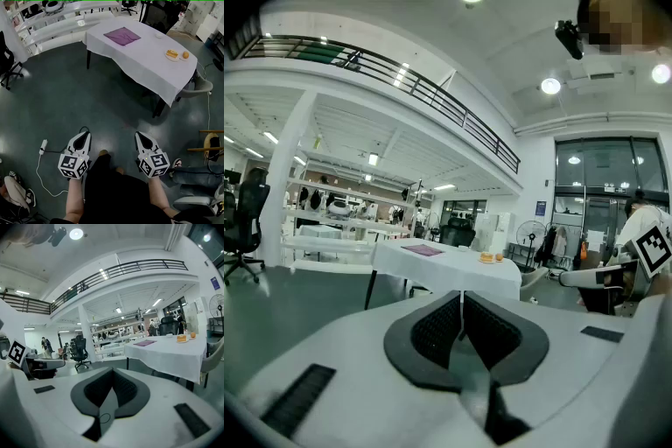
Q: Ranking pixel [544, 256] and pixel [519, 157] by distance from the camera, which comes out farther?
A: Pixel [519, 157].
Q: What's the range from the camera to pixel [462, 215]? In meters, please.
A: Looks like 5.93 m.
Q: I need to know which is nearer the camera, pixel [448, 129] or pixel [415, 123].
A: That would be pixel [415, 123].
